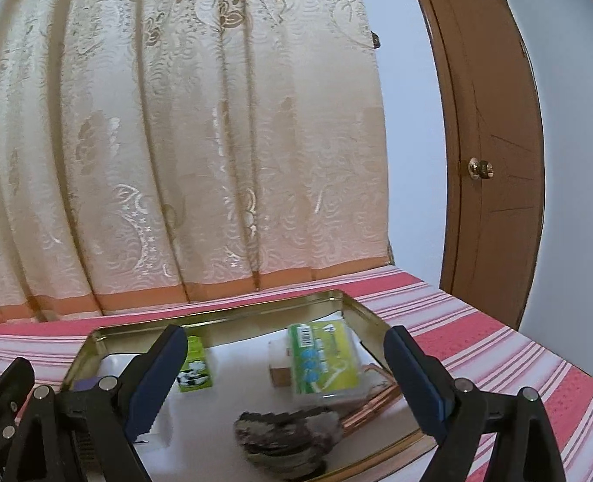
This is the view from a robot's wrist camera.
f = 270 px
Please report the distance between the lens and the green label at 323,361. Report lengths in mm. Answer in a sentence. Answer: The green label at 323,361 has a depth from the camera of 180 mm.
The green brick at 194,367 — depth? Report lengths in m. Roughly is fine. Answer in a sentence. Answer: Relative to the camera, the green brick at 194,367 sits at a depth of 0.20 m.
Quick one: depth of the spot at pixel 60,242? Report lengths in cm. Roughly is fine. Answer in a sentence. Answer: Along the camera's viewing axis, the spot at pixel 60,242 is 28 cm out.
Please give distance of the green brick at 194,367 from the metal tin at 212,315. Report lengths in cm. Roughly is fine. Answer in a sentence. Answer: distance from the green brick at 194,367 to the metal tin at 212,315 is roughly 7 cm
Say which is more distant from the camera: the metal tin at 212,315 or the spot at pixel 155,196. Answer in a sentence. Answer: Between the metal tin at 212,315 and the spot at pixel 155,196, the object deeper in the scene is the spot at pixel 155,196.
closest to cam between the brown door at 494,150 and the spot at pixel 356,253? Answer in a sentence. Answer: Weighing the brown door at 494,150 against the spot at pixel 356,253 for camera distance, the nearer is the spot at pixel 356,253.
